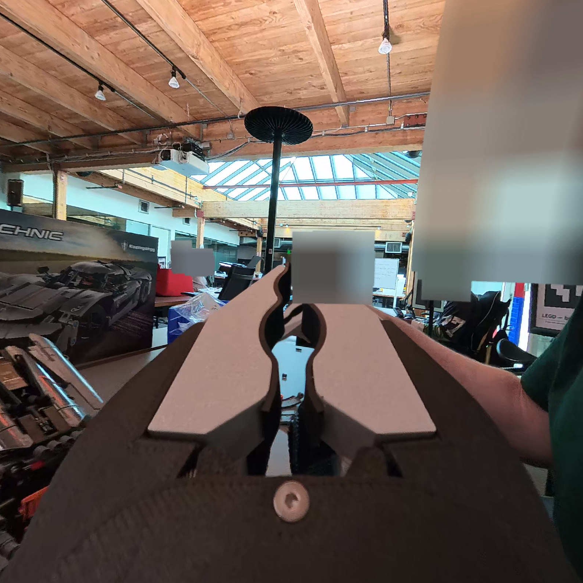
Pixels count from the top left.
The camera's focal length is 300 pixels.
camera range to the point at [30, 271]: 47.5 centimeters
camera depth of the point at [471, 544]: 4.4 centimeters
the point at [44, 51] camera depth: 356.8 centimeters
the point at [319, 459]/the point at [41, 17] farther from lens: the point at [41, 17]
point-to-point distance the point at [471, 544]–the point at [30, 271]: 62.2 centimeters
